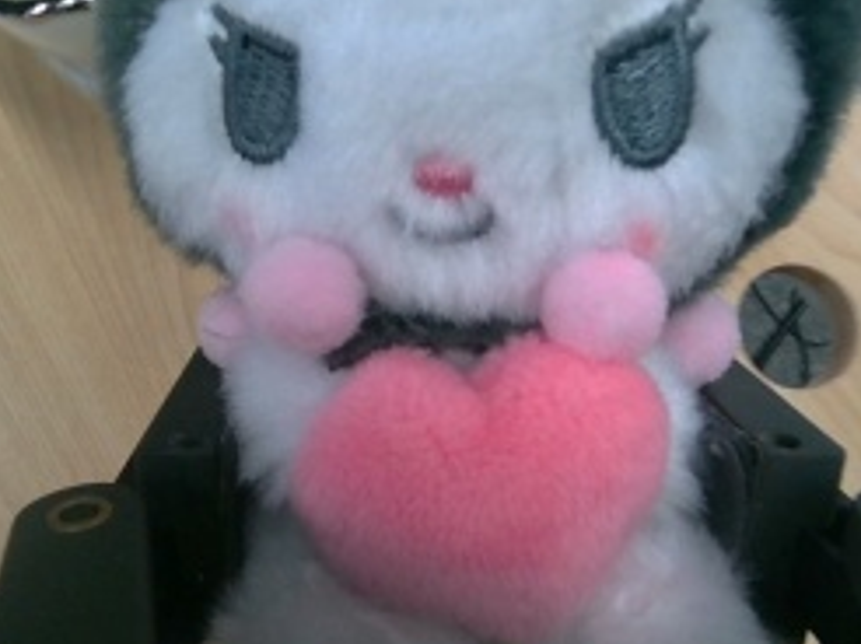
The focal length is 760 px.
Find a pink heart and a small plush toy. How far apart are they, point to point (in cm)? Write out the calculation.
Pink heart: pixel (481, 477), depth ≈ 6.5 cm
Small plush toy: pixel (474, 113), depth ≈ 6.3 cm
Difference across the image ≈ 3.0 cm
Depth difference = 6.5 − 6.3 = 0.2 cm
Total distance = √(difference across the image² + depth difference²) = √(3.0² + 0.2²) = 3.0 cm
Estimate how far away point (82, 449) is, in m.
0.276
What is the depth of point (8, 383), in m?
0.278
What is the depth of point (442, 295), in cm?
6.9
